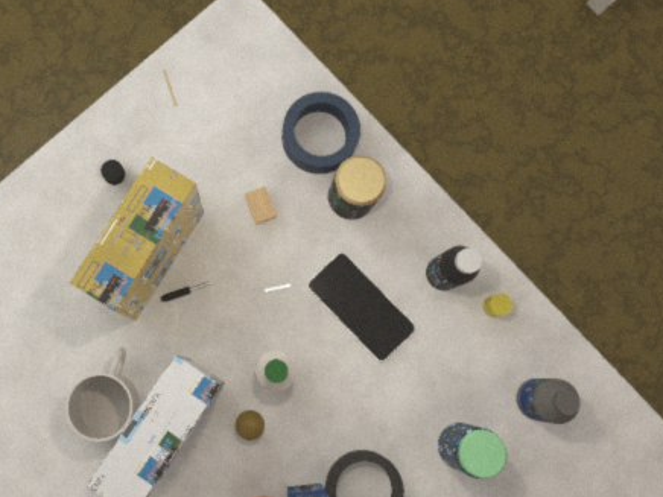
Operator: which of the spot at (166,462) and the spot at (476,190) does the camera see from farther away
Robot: It's the spot at (476,190).
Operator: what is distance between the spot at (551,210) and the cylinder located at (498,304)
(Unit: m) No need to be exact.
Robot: About 1.0 metres, straight-line.
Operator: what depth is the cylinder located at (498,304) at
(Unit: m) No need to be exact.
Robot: Approximately 1.3 metres.
